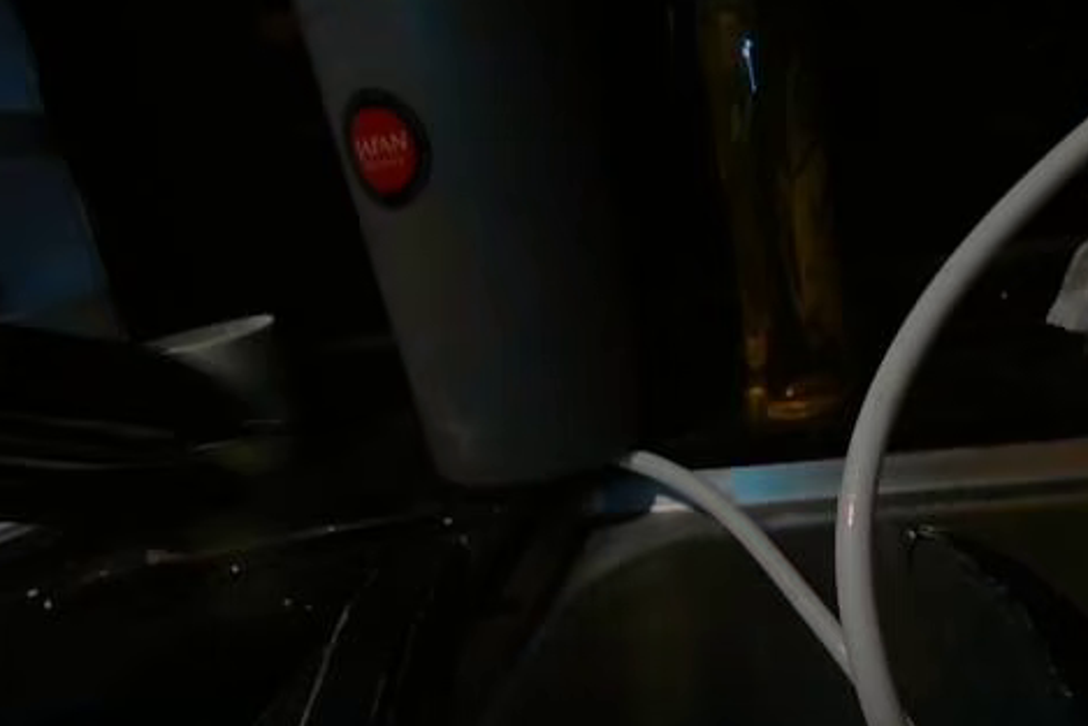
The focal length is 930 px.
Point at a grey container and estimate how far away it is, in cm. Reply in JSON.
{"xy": [446, 49], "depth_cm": 36.8}
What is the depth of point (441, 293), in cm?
40.3
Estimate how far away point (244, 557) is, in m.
0.41
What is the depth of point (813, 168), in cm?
42.2
